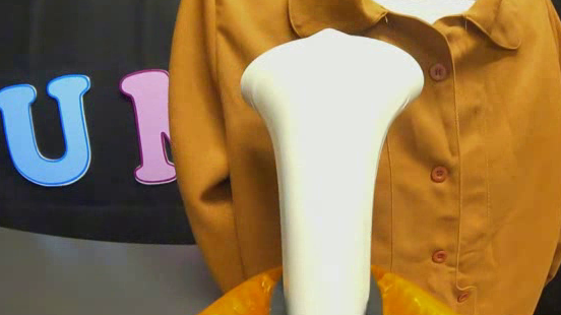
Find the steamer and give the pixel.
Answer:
(327, 151)

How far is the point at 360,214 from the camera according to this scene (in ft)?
0.40

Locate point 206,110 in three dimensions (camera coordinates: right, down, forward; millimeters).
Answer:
(-58, -41, 254)

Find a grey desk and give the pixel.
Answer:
[58,294]

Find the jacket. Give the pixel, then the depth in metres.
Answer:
(475,131), 0.261 metres

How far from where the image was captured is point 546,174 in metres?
0.27

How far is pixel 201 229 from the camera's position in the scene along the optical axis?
0.26 metres

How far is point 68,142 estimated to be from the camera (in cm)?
72.4

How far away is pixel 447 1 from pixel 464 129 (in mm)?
137

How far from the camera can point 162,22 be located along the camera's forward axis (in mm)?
703

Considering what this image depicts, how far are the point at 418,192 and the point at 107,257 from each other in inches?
16.31

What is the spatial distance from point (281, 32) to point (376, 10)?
7.8cm

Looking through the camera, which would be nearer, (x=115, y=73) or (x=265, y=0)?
(x=265, y=0)

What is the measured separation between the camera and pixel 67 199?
75.4 centimetres

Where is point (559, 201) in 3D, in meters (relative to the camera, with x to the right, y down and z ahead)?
(0.305, 0.068, 0.273)

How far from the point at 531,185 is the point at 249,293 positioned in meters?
0.30

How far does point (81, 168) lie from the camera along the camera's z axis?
74.7 cm

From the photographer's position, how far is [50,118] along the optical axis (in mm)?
698

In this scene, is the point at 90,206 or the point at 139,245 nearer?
the point at 139,245

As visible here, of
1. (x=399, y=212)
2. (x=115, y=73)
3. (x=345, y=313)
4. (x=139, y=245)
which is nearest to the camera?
(x=345, y=313)
